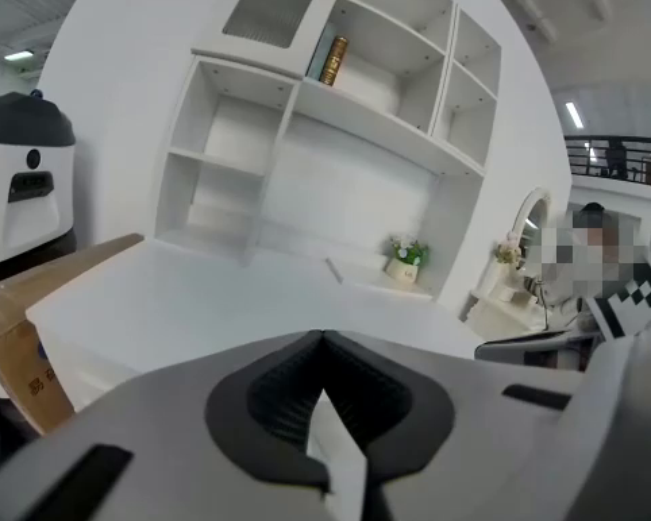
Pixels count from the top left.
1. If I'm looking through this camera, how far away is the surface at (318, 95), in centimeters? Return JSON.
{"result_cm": 43.5}
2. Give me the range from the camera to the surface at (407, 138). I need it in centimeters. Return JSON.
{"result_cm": 54.6}
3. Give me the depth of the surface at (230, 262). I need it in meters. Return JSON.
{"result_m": 0.515}
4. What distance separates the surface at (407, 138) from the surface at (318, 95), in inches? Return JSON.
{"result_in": 12.0}
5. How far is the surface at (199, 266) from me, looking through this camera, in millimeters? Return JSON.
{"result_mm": 439}
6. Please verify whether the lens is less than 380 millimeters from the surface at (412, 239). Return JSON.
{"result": false}
